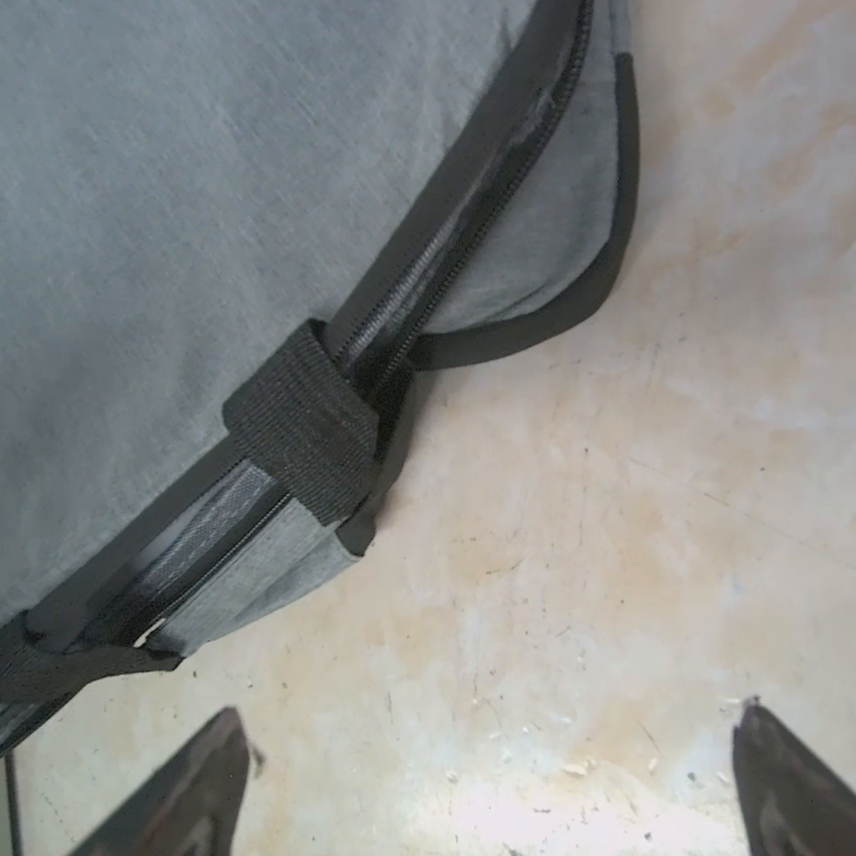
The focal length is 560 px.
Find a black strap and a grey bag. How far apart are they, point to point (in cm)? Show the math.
Black strap: pixel (301, 421), depth ~ 15.3 cm
Grey bag: pixel (241, 163), depth ~ 16.4 cm
Gap across the image ~ 7.4 cm
Depth gap = 16.4 - 15.3 = 1.1 cm
Distance = sqrt(gap across the image**2 + depth gap**2) = sqrt(7.4**2 + 1.1**2) = 7.5 cm
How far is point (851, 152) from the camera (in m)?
0.160
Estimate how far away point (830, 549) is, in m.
0.158
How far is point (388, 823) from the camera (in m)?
0.216
